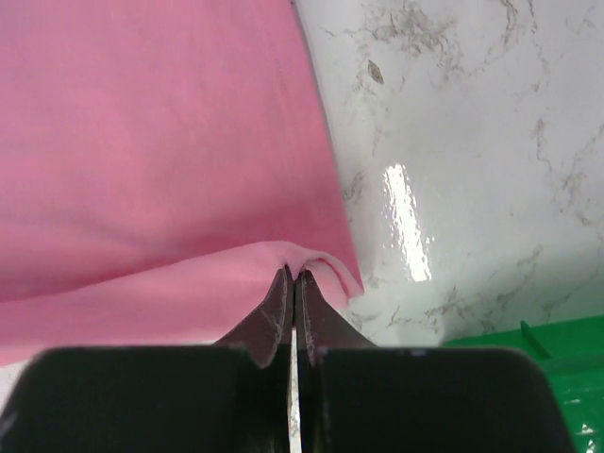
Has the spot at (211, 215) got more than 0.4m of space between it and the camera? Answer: No.
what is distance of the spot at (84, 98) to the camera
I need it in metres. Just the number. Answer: 0.218
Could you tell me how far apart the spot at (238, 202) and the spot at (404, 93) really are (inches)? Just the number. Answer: 4.4
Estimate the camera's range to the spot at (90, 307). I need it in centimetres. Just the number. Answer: 24.3
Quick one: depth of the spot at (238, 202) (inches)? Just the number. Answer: 8.8
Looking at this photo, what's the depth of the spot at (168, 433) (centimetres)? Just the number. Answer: 2.9
